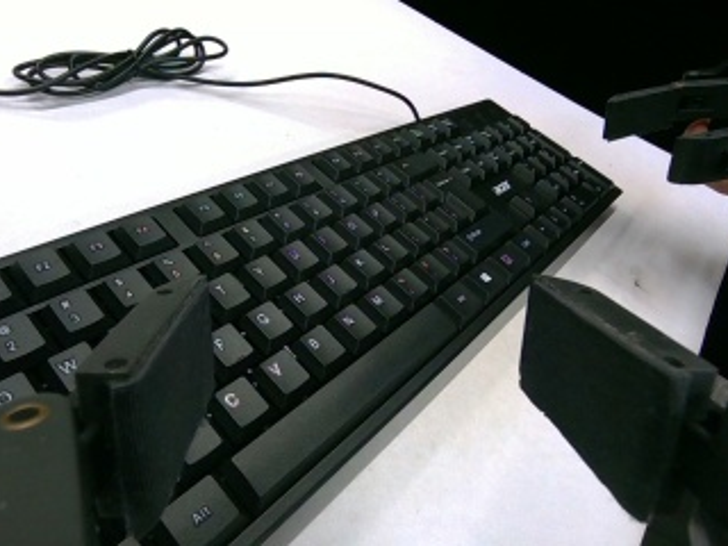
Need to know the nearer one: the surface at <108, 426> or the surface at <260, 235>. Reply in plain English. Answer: The surface at <108, 426> is closest.
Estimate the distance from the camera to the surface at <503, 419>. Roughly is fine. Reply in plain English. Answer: Looks like 0.21m.
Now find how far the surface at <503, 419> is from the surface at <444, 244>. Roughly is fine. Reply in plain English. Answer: Roughly 0.09m.
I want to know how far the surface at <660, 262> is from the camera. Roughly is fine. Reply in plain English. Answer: Close to 0.35m.
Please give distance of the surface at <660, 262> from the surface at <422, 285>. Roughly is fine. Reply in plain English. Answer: I'd say 0.22m.
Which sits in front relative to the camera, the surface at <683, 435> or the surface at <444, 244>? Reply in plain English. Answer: The surface at <683, 435> is the nearer one.
